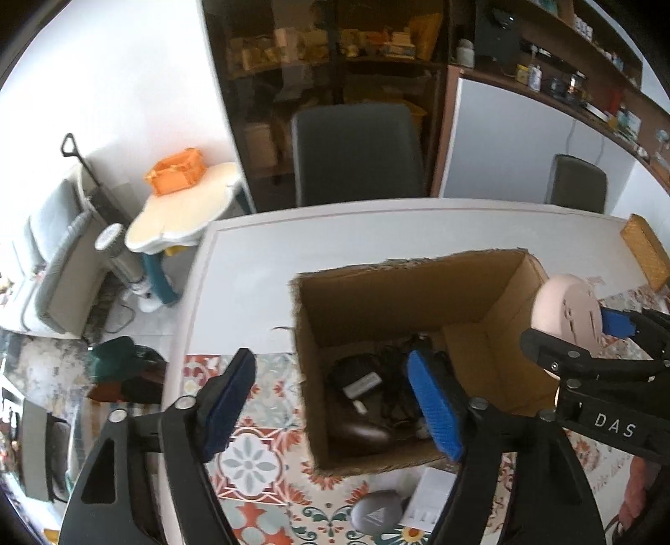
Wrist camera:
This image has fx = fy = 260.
* **measured depth of the spot at 392,253:** 0.411 m
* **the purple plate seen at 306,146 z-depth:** not found
* **pixel of the open cardboard box:** 419,289
* **the spot at 520,131/the spot at 520,182 farther from lens:** the spot at 520,182
